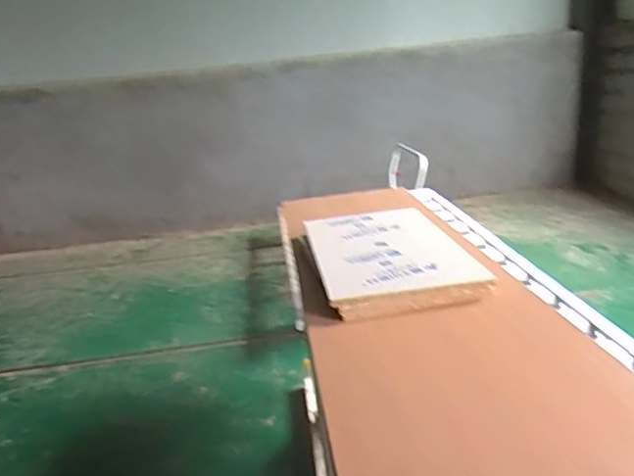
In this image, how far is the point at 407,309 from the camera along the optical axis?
1411 millimetres

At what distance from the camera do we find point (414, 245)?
5.619 feet

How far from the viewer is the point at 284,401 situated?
2583 millimetres

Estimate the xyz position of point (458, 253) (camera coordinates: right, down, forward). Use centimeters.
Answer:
(39.6, 4.3, 157.4)

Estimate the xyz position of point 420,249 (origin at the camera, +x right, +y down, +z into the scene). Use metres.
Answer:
(0.311, 0.035, 1.680)

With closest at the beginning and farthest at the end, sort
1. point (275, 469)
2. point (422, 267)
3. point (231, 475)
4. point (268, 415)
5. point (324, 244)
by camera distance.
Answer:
1. point (422, 267)
2. point (324, 244)
3. point (275, 469)
4. point (231, 475)
5. point (268, 415)

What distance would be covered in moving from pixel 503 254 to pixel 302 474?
3.432 ft

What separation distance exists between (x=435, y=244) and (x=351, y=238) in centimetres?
29.2

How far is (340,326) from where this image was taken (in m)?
1.355

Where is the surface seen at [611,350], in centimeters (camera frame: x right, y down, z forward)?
(64.2, 24.5, 122.1)

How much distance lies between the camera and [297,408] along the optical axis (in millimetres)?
2489

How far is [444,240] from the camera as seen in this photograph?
1683mm

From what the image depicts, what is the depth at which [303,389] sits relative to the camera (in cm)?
257.6

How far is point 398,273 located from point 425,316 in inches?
7.93

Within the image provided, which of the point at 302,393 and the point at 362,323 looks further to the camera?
the point at 302,393

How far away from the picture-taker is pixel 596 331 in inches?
51.21

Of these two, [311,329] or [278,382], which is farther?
[278,382]

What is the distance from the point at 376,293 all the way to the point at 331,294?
12.7cm

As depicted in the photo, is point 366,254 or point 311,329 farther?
point 366,254

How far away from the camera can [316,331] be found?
134.8 centimetres

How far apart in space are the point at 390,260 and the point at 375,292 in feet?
0.651

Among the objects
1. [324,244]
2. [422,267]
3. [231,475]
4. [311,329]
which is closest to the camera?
[311,329]

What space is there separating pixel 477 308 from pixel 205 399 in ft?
5.617
